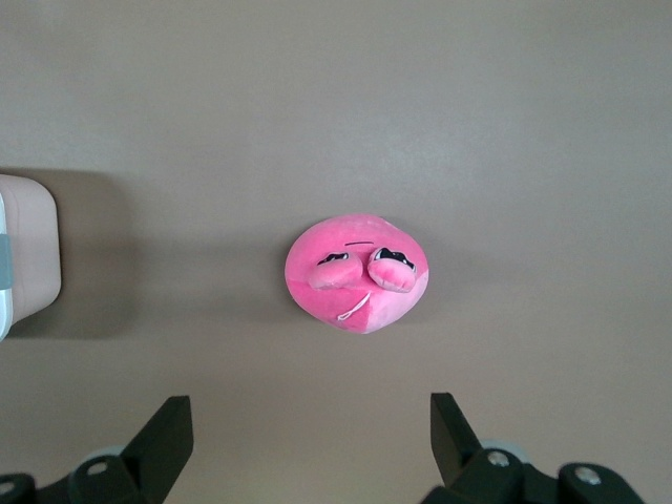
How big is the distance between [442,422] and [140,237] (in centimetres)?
58.5

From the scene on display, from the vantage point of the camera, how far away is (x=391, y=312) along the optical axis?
1.597 feet

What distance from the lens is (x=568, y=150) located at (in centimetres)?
58.7

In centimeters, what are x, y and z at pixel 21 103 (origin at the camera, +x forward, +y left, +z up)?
(57.7, 45.4, 21.5)

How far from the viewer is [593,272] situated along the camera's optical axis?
2.009 ft

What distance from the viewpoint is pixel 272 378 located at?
0.639 m

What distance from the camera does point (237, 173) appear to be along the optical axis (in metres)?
0.593

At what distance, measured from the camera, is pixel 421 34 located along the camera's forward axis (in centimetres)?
56.4

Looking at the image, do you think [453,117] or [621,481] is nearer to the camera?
[621,481]

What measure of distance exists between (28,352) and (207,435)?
309 mm

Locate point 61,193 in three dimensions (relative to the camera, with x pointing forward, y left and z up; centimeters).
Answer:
(59.5, 41.0, 8.9)

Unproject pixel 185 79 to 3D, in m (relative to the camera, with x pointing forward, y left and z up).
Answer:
(0.573, 0.217, 0.248)

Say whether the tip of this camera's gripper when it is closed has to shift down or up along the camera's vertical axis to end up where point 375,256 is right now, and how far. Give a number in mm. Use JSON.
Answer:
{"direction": "up", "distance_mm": 56}

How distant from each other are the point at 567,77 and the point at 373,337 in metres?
0.471

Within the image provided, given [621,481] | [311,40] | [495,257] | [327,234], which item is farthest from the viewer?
[495,257]

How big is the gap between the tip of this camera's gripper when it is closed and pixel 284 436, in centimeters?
54.9

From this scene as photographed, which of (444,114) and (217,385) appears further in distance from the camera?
(217,385)

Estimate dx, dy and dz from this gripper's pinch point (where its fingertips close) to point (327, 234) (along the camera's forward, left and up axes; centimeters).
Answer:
(33.9, 0.3, 8.3)

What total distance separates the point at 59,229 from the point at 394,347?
21.15 inches

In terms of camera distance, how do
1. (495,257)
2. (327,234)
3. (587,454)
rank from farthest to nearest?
(587,454)
(495,257)
(327,234)

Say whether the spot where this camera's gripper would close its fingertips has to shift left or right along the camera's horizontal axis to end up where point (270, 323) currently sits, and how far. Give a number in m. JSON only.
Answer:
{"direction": "left", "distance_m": 0.094}

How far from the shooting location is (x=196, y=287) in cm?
61.8

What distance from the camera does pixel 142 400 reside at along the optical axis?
64.5 centimetres

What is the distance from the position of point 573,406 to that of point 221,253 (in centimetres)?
60.5

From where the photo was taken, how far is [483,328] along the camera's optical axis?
626 millimetres

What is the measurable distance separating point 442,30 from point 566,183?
0.283 meters

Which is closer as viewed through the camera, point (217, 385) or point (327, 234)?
point (327, 234)
